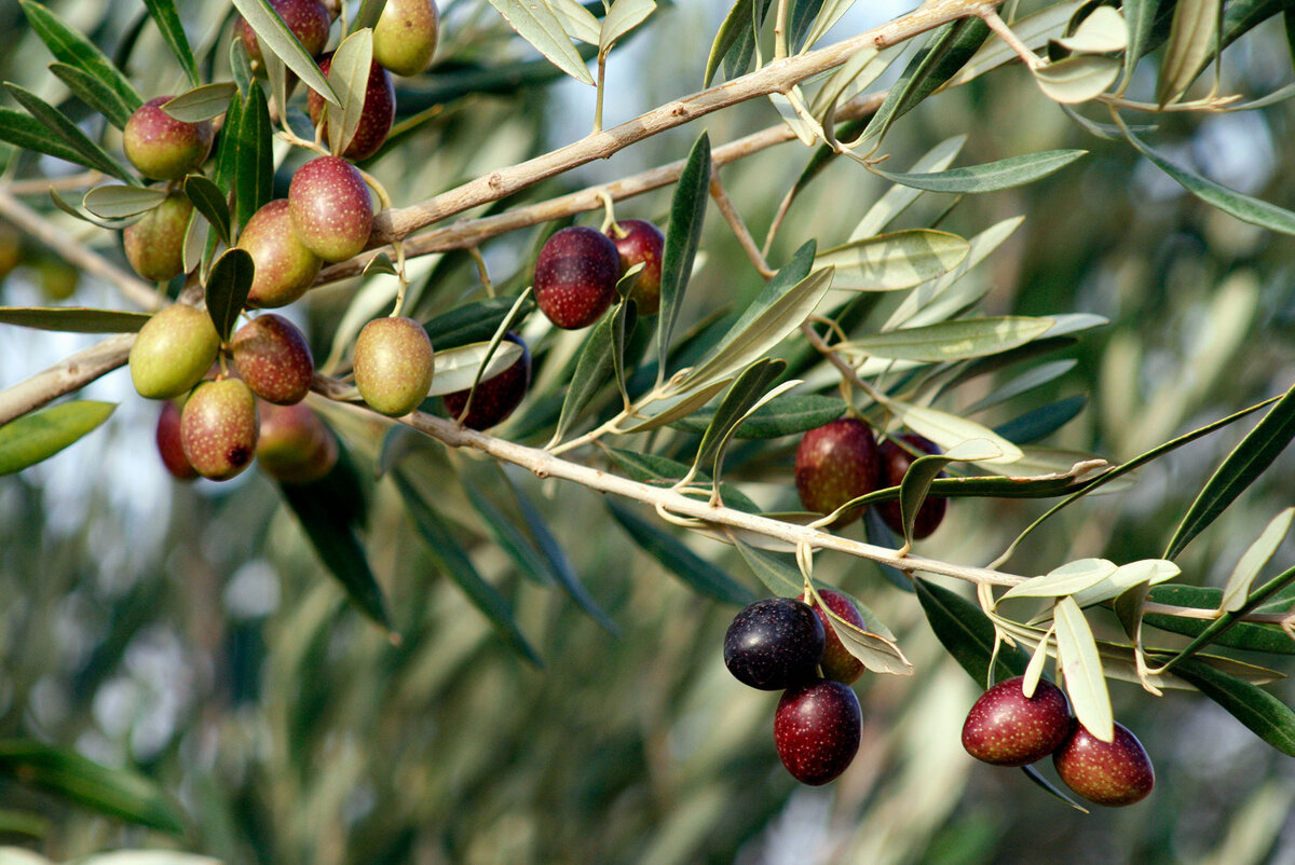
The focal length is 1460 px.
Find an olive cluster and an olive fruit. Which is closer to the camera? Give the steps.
Olive cluster: pixel (802, 680), depth ≈ 24.9 cm
Olive fruit: pixel (836, 466), depth ≈ 29.7 cm
Comparison: 24.9 < 29.7
Closer to the camera: olive cluster
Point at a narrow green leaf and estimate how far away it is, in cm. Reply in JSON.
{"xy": [682, 241], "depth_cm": 26.8}
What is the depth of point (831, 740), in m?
0.242
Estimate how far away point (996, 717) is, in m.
0.227
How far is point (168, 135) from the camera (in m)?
0.265
